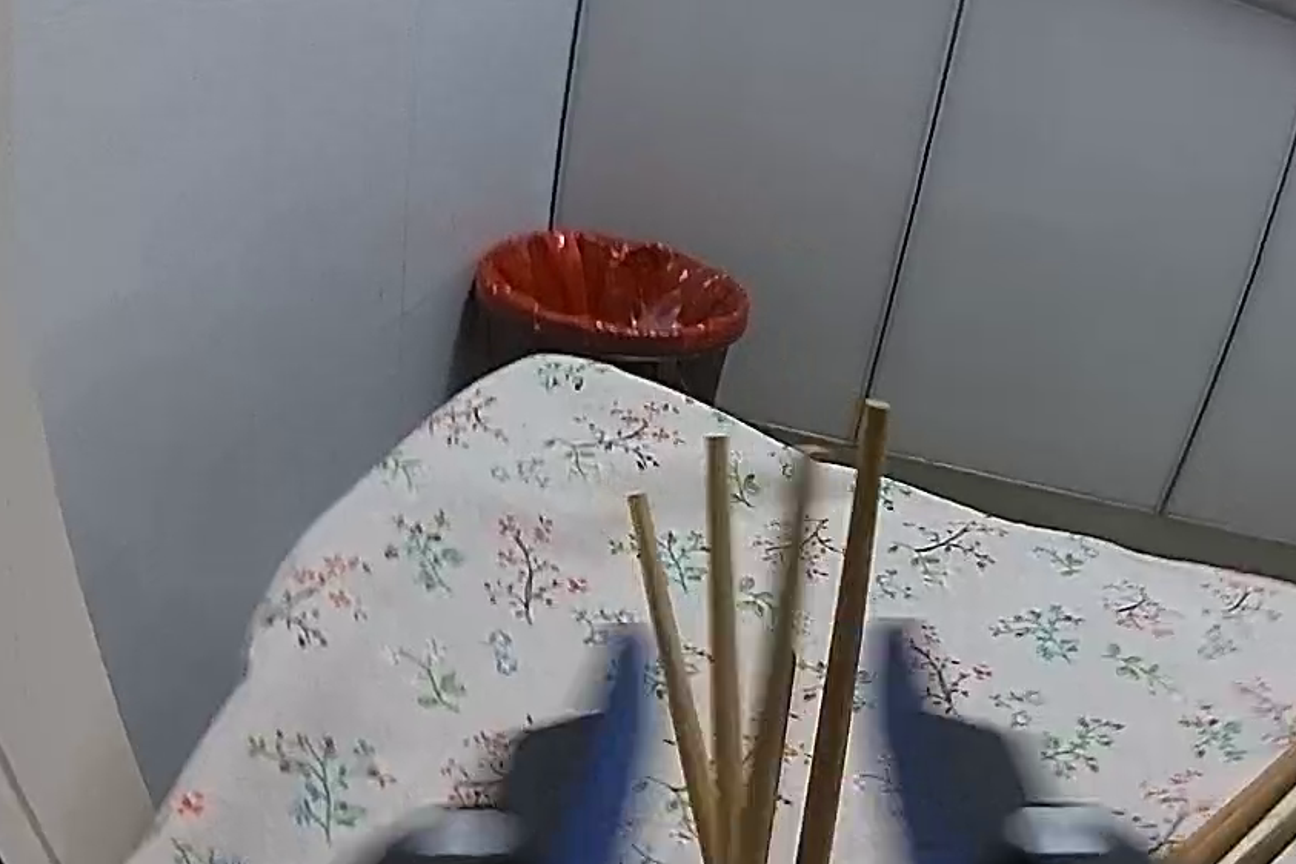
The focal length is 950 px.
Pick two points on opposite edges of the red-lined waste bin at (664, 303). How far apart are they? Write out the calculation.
True span: about 24.0 cm
Edge pixels: (474, 291), (742, 330)
Span in pixels = sqrt((742 - 474)^2 + (330 - 291)^2) = 271 px
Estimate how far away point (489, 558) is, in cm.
42.7
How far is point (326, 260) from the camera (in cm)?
58.9
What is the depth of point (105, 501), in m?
0.404
